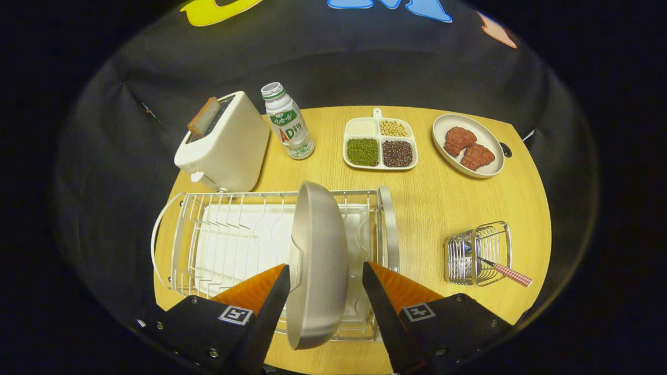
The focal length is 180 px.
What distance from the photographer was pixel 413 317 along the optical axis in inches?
2.22

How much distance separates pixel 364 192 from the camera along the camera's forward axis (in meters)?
0.255

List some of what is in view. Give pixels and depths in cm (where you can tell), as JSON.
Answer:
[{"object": "small wire basket", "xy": [478, 254]}, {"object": "spoon", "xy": [497, 268]}, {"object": "dish rack", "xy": [227, 236], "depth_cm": 31.2}, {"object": "table", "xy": [441, 203], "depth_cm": 30.4}, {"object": "plate", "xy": [317, 265]}]

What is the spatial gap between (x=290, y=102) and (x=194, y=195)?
0.284 metres

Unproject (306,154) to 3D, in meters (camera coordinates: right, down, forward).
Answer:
(-0.058, -0.081, 0.389)

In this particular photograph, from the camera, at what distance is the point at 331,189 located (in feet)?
1.155

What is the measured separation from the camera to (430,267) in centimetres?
24.7

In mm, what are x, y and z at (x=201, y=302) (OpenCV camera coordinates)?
(-66, 66, 56)

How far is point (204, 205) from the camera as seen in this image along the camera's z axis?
1.173ft

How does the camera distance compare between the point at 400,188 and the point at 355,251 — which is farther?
the point at 400,188

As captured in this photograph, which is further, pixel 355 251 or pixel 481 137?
pixel 481 137

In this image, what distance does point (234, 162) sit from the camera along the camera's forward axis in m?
0.294

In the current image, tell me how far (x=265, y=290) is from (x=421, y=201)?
30.3 cm

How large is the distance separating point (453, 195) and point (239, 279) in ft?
1.463

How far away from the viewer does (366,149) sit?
0.373m

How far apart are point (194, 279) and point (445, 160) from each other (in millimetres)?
636

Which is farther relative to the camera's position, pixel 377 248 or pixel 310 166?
pixel 310 166

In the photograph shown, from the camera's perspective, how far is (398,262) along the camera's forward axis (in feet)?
0.526
